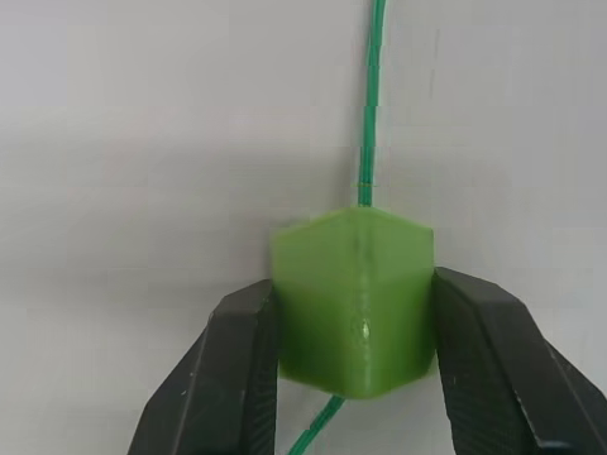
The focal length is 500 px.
Which sits in front relative to the camera, the point at x=488, y=163 or the point at x=301, y=250? Format: JSON
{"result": "point at x=301, y=250"}
Distance of the point at x=465, y=437 from the lens, in centimetres? Format: JSON
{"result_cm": 7.5}
What is the distance between the camera and the point at x=505, y=331, in centimetres? Format: JSON
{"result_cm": 6.8}
checking depth order, the point at x=228, y=310 or the point at x=423, y=118 nearer the camera? Format: JSON
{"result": "point at x=228, y=310"}
